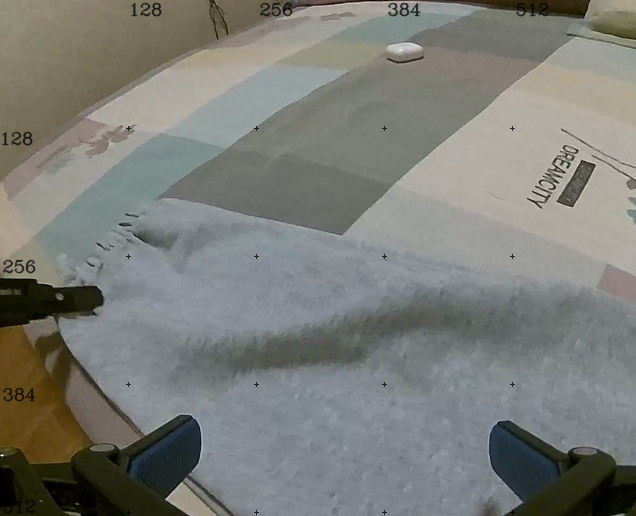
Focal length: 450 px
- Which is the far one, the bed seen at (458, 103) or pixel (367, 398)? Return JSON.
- {"result": "bed seen at (458, 103)"}
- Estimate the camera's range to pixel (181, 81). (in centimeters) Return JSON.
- {"result_cm": 83.4}
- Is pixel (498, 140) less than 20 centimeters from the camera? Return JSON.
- {"result": false}
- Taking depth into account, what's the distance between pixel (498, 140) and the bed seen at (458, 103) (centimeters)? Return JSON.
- {"result_cm": 9.4}
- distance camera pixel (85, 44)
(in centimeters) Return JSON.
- {"result_cm": 129.9}
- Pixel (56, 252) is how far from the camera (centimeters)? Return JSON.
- {"result_cm": 45.1}
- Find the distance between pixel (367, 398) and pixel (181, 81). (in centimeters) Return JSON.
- {"result_cm": 81.3}
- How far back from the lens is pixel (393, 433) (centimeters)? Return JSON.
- {"result_cm": 19.9}
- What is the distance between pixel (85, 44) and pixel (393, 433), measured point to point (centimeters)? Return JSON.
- {"result_cm": 163.3}
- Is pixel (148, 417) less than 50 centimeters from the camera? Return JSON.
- {"result": true}
